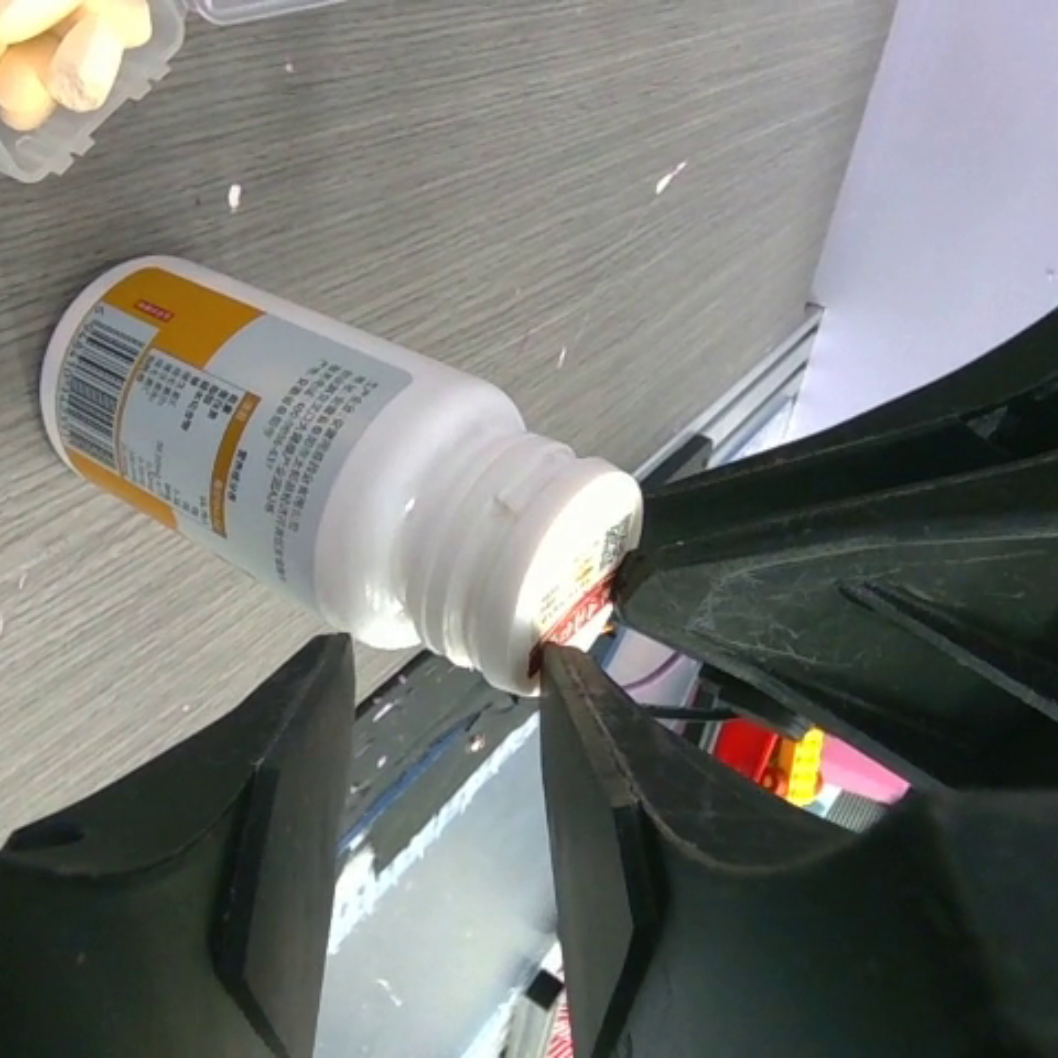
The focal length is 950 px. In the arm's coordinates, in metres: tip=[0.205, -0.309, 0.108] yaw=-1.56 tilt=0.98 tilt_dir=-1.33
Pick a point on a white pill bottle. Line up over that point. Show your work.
White pill bottle: at (298, 441)
Going straight down, the gripper lands at: (107, 480)
Error right in the image ≈ 0.001 m
Error up in the image ≈ 0.028 m
Image right, in the arm's axes = (cos(yaw), sin(yaw)) = (cos(-1.56), sin(-1.56)) = (0.011, -1.000)
Image up, in the arm's axes = (-sin(yaw), cos(yaw)) = (1.000, 0.011)
Move = error right × image right + error up × image up = 0.001 × (0.011, -1.000) + 0.028 × (1.000, 0.011) = (0.028, -0.001) m
New position = tip + move = (0.205, -0.309) + (0.028, -0.001) = (0.233, -0.310) m
Length of the move = √(0.028² + (-0.001)²) = 0.028 m
Lined up to begin with (within 0.02 m)? 0.028 ≥ 0.02, so no
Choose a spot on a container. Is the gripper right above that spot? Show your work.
Container: at (40, 153)
Going straight down, the gripper lands at: (107, 480)
Error right in the image ≈ 0.001 m
Error up in the image ≈ 0.063 m
Image right, in the arm's axes = (cos(yaw), sin(yaw)) = (cos(-1.56), sin(-1.56)) = (0.011, -1.000)
Image up, in the arm's axes = (-sin(yaw), cos(yaw)) = (1.000, 0.011)
Move = error right × image right + error up × image up = 0.001 × (0.011, -1.000) + 0.063 × (1.000, 0.011) = (0.063, 0.000) m
New position = tip + move = (0.205, -0.309) + (0.063, 0.000) = (0.268, -0.309) m
Length of the move = √(0.063² + 0.000²) = 0.063 m
Lined up (within 0.02 m)? 0.063 ≥ 0.02, so no
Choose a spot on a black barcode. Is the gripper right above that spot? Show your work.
Black barcode: at (104, 353)
Going straight down, the gripper lands at: (107, 480)
Error right in the image ≈ 0.003 m
Error up in the image ≈ 0.028 m
Image right, in the arm's axes = (cos(yaw), sin(yaw)) = (cos(-1.56), sin(-1.56)) = (0.011, -1.000)
Image up, in the arm's axes = (-sin(yaw), cos(yaw)) = (1.000, 0.011)
Move = error right × image right + error up × image up = 0.003 × (0.011, -1.000) + 0.028 × (1.000, 0.011) = (0.028, -0.003) m
New position = tip + move = (0.205, -0.309) + (0.028, -0.003) = (0.233, -0.312) m
Length of the move = √(0.028² + (-0.003)²) = 0.028 m
Lined up (within 0.02 m)? 0.028 ≥ 0.02, so no
